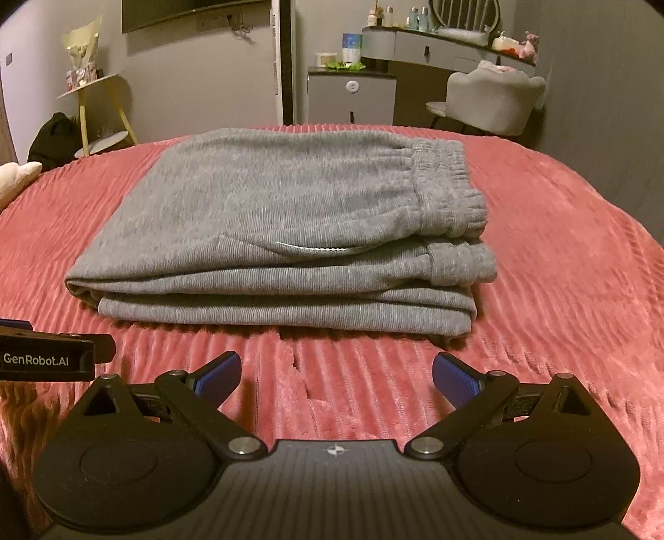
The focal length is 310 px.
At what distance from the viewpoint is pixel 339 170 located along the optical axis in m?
0.28

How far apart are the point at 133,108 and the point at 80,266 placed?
6.485ft

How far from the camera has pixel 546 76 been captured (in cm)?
98.7

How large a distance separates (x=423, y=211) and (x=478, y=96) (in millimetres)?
1207

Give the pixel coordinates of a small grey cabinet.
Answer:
(350, 95)

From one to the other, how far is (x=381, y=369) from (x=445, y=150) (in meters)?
0.20

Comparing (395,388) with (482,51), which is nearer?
(395,388)

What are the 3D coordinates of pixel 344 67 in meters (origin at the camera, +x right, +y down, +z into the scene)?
(0.022, -1.036, 1.217)

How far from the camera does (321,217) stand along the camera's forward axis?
224mm

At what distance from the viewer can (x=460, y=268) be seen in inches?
7.88

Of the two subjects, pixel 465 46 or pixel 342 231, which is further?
pixel 465 46

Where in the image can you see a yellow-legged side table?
[84, 123]

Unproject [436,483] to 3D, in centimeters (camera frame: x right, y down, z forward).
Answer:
(1.8, 3.6, 4.7)

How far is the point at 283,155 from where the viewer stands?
305 mm

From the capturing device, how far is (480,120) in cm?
109.6

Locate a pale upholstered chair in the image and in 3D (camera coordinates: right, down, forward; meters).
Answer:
(494, 100), at (0.631, -0.758, 0.993)

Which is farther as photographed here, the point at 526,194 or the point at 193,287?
the point at 526,194

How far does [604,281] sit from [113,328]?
48.2cm

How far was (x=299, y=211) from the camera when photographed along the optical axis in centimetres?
23.1

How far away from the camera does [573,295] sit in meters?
0.24
